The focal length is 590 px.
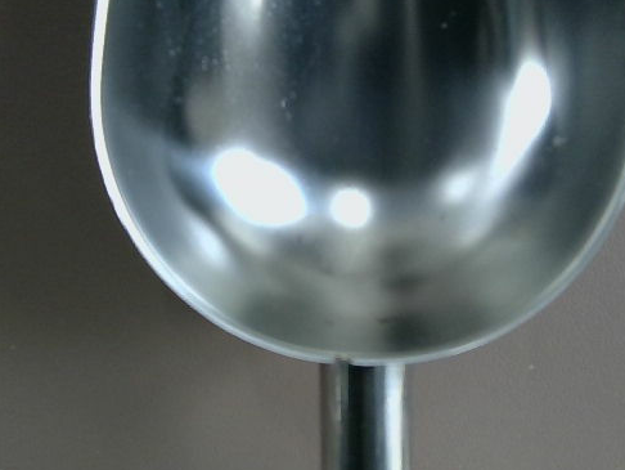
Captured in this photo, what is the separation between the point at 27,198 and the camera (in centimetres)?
16.3

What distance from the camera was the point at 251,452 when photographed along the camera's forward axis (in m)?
0.18

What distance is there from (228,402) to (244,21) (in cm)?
11.0

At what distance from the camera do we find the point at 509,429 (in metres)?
0.18

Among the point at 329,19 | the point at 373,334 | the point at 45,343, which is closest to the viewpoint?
the point at 373,334

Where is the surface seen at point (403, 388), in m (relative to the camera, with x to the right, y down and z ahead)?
(0.015, 0.026, 0.100)

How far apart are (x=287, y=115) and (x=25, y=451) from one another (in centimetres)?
14.1

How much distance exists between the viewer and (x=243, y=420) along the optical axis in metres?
0.18

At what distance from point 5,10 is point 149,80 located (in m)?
0.06

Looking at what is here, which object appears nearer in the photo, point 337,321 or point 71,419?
point 337,321

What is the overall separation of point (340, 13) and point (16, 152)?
95 mm

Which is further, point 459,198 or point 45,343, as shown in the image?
point 45,343

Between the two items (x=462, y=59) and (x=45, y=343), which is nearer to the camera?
(x=462, y=59)

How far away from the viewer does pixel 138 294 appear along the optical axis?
0.556 feet

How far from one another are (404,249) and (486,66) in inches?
1.63

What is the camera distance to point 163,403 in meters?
0.18

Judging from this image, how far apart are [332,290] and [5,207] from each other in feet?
0.34

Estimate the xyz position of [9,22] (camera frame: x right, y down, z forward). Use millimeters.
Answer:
(-77, -54, 150)

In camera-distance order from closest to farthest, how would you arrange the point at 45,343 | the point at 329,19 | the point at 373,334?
1. the point at 373,334
2. the point at 329,19
3. the point at 45,343

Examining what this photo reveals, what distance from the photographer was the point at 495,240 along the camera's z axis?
11.8cm

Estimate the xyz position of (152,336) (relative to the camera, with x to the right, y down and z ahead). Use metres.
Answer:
(-0.047, 0.030, 0.173)

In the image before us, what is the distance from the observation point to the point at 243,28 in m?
0.12

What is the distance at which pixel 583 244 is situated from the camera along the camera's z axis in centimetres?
11.2
